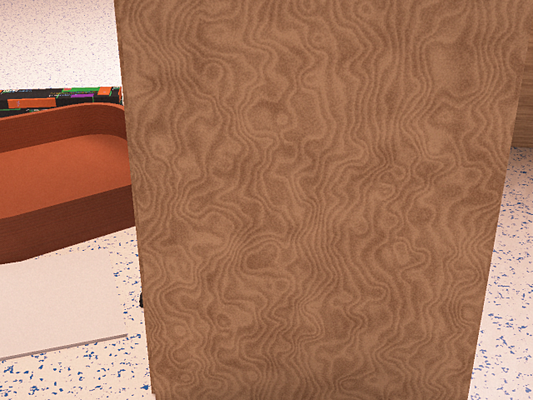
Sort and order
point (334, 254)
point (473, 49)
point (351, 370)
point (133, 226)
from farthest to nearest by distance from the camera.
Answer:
point (133, 226), point (351, 370), point (334, 254), point (473, 49)

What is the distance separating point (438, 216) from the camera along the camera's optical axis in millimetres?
277

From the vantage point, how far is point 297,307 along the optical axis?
0.303 metres

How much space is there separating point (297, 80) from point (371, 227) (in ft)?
0.238

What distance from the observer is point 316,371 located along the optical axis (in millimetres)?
318

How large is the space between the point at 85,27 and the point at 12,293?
0.949m

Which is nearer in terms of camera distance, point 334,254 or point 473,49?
point 473,49

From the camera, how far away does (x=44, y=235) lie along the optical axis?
46.6 centimetres

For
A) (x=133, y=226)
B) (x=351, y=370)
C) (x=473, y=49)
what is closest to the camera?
(x=473, y=49)

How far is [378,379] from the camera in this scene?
12.46 inches

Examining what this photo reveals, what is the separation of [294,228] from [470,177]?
0.077m

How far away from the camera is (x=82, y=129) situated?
69.0 cm

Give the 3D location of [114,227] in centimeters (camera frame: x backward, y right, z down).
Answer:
(-50.0, -11.7, 2.1)

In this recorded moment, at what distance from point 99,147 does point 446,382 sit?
456mm

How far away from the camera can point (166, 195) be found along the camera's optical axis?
28.4 centimetres

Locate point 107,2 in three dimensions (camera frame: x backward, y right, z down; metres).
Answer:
(-1.551, -0.381, -0.470)

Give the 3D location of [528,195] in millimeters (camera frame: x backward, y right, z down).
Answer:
(-563, 227, -4)

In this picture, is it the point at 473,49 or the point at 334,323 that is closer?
the point at 473,49

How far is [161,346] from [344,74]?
0.160 m

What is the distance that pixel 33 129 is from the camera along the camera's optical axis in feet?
2.162

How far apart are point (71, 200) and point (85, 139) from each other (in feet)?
0.744

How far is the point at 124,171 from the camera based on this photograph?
0.604 meters
